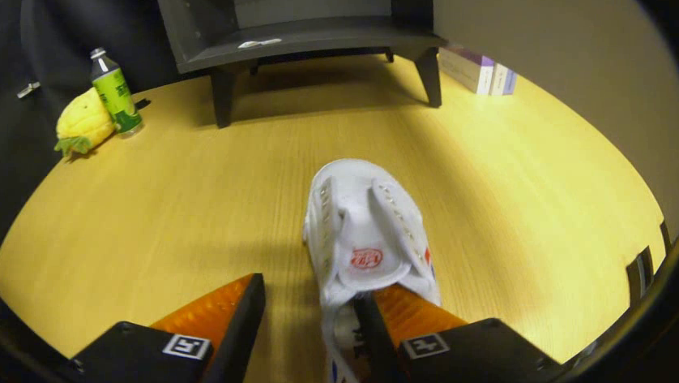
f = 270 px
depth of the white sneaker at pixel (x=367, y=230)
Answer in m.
0.149 m
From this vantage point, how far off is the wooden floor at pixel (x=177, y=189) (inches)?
10.7 in
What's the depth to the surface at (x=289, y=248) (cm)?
20.9 cm
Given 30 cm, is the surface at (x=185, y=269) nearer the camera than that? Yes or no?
Yes
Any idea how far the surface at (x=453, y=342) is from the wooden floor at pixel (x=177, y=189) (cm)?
31.1 cm
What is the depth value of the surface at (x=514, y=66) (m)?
0.164 m
